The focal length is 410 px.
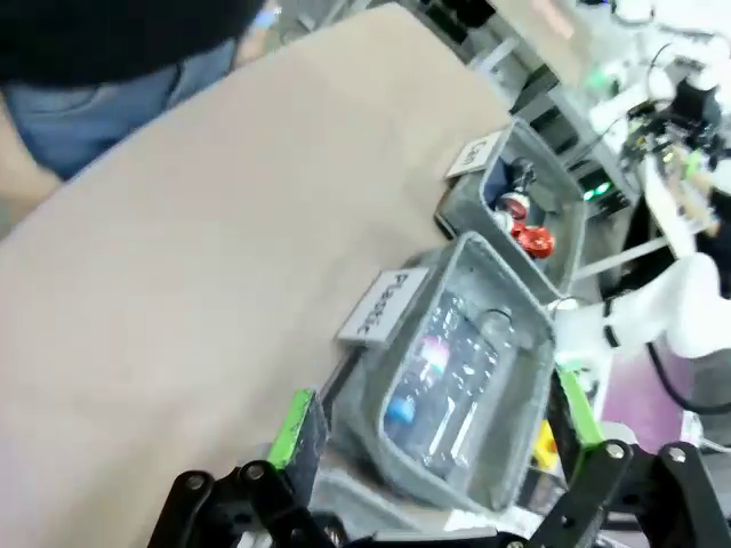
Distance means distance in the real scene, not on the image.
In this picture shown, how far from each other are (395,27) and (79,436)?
0.811m

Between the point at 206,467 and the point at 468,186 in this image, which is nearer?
the point at 206,467

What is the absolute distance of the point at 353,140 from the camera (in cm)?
55.7

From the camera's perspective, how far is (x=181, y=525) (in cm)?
7.6

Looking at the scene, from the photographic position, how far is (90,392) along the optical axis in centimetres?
31.3

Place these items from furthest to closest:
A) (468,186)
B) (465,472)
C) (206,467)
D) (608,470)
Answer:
(468,186)
(465,472)
(206,467)
(608,470)

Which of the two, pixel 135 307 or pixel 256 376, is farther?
pixel 256 376

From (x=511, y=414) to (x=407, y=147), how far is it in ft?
1.355

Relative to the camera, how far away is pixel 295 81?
1.754ft

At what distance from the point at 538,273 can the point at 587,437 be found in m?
0.491

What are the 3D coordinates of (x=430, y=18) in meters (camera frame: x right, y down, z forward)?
(0.369, -1.493, 2.020)

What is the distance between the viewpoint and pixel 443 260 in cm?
45.2

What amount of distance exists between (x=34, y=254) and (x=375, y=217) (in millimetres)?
409

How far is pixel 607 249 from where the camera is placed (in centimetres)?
227.8

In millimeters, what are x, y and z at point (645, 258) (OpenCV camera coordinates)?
(1502, -116, 1864)

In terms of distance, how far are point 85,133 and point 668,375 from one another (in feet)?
4.541

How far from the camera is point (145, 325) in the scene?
14.12 inches

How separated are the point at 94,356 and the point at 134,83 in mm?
285

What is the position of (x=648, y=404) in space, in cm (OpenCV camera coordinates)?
(75.0, 33.0, 88.4)

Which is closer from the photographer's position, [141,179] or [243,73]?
[141,179]

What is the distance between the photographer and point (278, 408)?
0.406 m

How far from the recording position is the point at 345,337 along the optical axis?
44.8 cm

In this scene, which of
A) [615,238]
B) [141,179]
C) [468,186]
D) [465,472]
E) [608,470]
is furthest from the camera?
[615,238]
